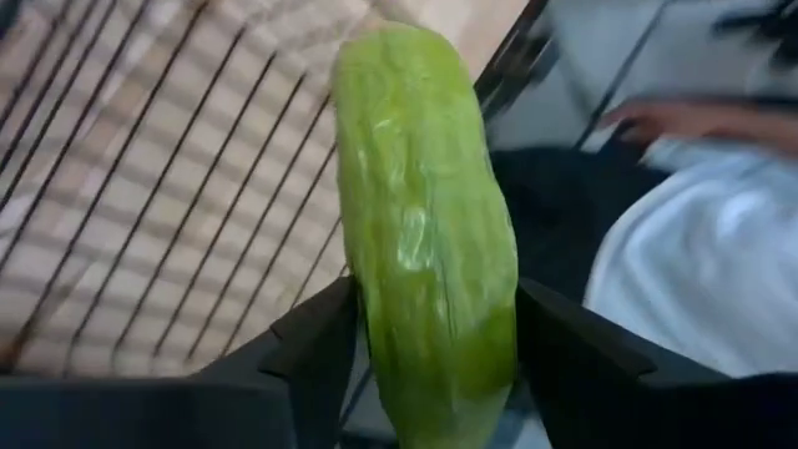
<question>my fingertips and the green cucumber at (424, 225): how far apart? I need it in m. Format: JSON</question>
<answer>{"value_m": 0.033}</answer>
